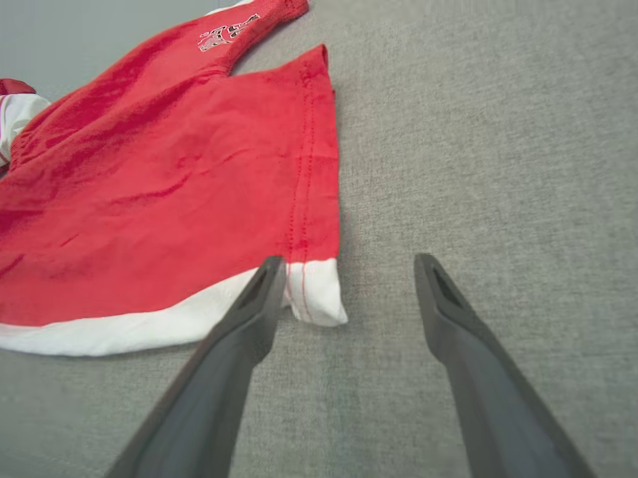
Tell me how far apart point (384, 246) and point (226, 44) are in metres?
0.219

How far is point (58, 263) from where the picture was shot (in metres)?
0.192

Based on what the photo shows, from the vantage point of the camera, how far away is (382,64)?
169 mm

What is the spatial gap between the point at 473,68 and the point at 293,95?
0.087 metres

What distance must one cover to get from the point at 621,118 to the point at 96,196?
270mm

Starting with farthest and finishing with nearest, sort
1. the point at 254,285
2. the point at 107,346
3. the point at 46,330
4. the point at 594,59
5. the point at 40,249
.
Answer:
the point at 40,249, the point at 46,330, the point at 107,346, the point at 594,59, the point at 254,285

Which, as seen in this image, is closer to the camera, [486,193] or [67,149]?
[486,193]

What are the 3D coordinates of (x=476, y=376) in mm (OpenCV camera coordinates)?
(31, 27, 62)

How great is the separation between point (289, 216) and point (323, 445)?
0.081m

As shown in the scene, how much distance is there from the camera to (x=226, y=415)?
0.216 ft

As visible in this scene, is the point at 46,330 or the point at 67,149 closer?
the point at 46,330

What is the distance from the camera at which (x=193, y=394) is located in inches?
2.46

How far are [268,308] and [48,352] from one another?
0.161m

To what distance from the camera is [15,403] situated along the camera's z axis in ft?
0.619

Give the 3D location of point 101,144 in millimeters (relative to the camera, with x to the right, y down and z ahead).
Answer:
(-145, -63, 222)

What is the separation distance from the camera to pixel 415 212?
0.383 feet

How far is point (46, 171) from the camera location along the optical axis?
8.68 inches

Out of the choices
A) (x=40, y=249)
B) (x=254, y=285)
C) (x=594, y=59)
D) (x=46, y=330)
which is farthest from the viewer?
(x=40, y=249)

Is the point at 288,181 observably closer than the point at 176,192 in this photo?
Yes

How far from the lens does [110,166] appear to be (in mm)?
226

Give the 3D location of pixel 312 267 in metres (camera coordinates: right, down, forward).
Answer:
(-0.002, 0.010, 0.115)

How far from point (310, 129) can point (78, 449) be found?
0.610 feet

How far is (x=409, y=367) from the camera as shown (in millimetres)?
99
